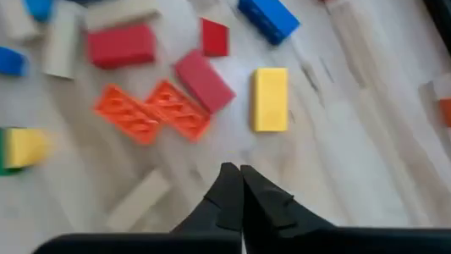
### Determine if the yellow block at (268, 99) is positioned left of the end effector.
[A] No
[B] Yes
[A] No

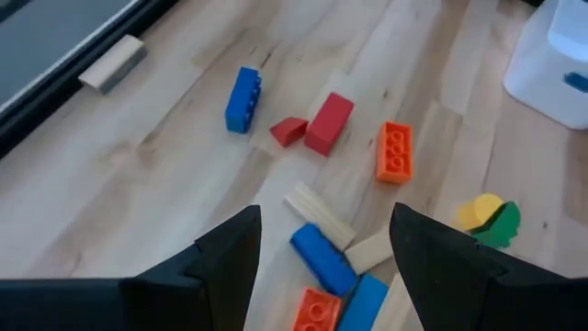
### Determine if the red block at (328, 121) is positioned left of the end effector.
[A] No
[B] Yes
[A] No

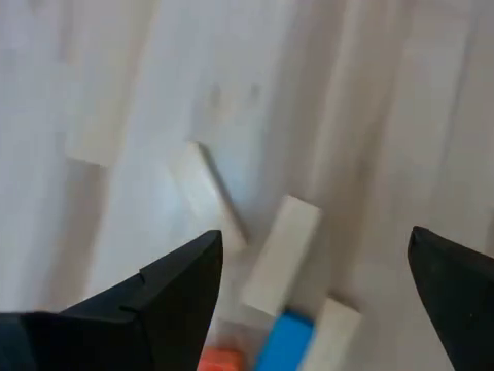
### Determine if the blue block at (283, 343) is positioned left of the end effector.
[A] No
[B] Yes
[B] Yes

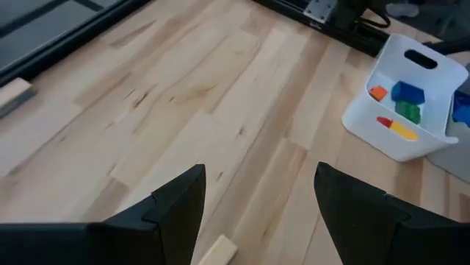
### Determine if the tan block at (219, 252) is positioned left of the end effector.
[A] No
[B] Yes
[B] Yes

